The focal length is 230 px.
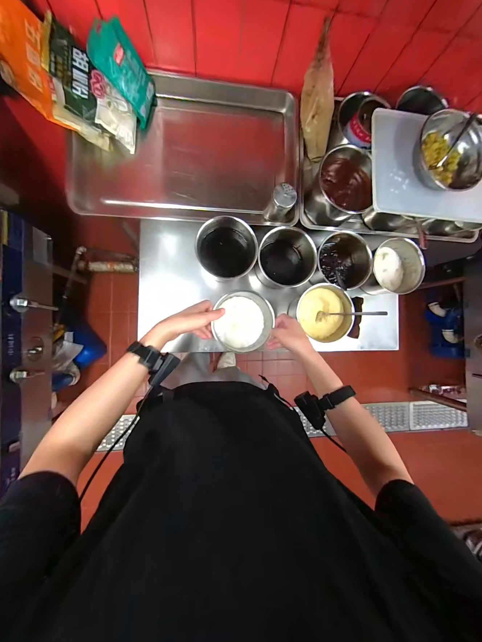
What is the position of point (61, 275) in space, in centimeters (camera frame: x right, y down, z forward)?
(-80.1, -20.5, 104.4)

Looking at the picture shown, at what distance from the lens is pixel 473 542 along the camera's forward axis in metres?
1.75

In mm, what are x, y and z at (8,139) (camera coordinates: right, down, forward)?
(-704, -550, 707)

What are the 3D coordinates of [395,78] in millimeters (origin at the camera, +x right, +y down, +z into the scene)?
(428, -675, 649)

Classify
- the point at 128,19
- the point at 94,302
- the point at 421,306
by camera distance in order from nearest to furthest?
1. the point at 128,19
2. the point at 94,302
3. the point at 421,306

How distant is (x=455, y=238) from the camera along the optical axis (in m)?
0.81

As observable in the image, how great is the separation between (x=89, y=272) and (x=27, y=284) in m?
0.50

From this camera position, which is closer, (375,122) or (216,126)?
(375,122)

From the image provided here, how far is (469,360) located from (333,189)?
1244 millimetres

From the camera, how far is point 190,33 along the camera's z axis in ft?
1.84

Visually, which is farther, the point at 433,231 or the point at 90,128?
the point at 433,231

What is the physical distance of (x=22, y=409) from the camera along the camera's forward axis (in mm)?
784

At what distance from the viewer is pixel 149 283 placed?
2.219 ft

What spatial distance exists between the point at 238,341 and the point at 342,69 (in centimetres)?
77.7

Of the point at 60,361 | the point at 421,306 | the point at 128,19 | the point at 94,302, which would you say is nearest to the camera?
the point at 128,19

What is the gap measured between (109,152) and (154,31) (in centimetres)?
28.5

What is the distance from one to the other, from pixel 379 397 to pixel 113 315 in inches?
77.99

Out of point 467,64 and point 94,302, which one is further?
point 94,302

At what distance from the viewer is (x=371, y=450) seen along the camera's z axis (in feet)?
1.24

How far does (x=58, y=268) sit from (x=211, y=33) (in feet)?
3.18

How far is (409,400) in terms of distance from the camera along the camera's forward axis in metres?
1.70

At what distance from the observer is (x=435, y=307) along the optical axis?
1.58m

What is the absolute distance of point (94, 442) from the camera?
348 millimetres
